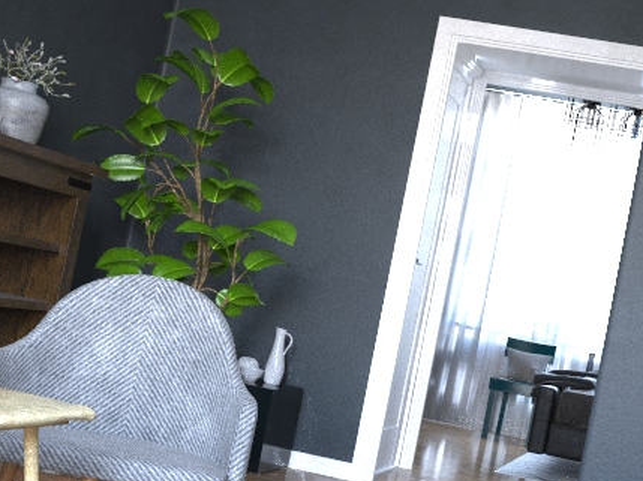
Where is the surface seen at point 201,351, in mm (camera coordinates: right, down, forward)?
(-293, 275, 3330)

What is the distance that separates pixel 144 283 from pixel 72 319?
0.20 metres

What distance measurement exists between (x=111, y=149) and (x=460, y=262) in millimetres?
5005

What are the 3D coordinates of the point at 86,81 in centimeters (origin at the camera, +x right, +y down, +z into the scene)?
(-104, -71, 610)

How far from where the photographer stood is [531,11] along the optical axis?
6347 mm

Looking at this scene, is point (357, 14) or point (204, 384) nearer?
point (204, 384)

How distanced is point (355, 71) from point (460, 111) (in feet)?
2.85

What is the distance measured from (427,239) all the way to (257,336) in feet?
3.56

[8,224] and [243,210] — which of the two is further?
[243,210]

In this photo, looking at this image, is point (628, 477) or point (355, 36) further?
point (355, 36)

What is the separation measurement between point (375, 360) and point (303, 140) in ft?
3.76

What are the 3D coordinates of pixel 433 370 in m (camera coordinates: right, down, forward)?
(0.93, 1.08, 10.94)

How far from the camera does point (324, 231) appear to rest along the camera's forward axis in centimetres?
652

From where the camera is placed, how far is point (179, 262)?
540 centimetres

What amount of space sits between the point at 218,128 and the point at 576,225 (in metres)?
4.73

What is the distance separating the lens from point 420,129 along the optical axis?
640cm

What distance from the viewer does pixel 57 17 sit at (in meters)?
5.76

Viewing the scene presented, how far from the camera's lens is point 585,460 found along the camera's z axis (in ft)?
16.3

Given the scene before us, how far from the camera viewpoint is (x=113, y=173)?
18.5 feet

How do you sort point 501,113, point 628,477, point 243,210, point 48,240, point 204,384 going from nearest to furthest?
point 204,384 < point 628,477 < point 48,240 < point 243,210 < point 501,113

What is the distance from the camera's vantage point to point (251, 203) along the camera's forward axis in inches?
226

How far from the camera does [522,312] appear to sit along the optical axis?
35.3 ft

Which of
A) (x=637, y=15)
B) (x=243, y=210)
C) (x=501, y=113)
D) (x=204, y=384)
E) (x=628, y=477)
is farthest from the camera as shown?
(x=501, y=113)
